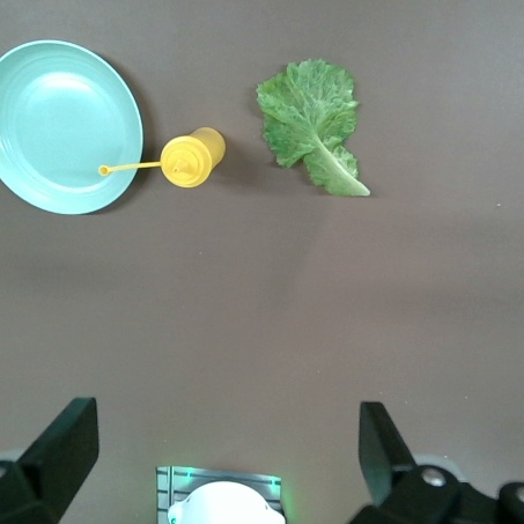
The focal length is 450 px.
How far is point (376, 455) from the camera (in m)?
0.125
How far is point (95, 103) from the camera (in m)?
0.530
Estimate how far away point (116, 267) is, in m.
0.602
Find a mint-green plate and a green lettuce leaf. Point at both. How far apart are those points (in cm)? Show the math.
Mint-green plate: at (57, 112), depth ~ 53.6 cm
Green lettuce leaf: at (309, 104), depth ~ 50.9 cm
Gap across the image ~ 30.1 cm
Depth gap = 53.6 - 50.9 = 2.7 cm
Straight-line distance = sqrt(gap across the image**2 + depth gap**2) = sqrt(30.1**2 + 2.7**2) = 30.2 cm
